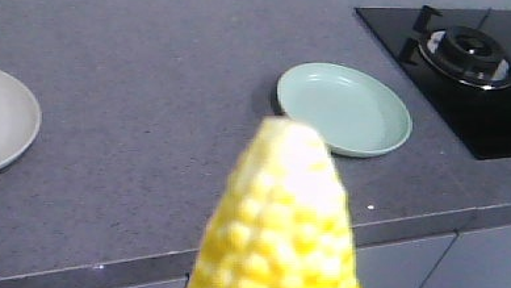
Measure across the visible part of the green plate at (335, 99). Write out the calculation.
Real size ~ 19.1 cm
Edge pixels: (295, 67), (395, 147)
Size in the image = sqrt((395 - 295)**2 + (147 - 67)**2) = 128 px
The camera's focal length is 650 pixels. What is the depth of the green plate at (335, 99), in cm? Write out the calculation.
Distance from the camera = focal length * real size / size in the image = 650 * 19.1 / 128 = 97.0 cm
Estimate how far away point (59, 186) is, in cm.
71.6
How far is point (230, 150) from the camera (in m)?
0.83
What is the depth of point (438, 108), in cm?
102.8
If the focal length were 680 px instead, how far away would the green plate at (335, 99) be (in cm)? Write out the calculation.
Distance from the camera = focal length * real size / size in the image = 680 * 19.1 / 128 = 101.5 cm
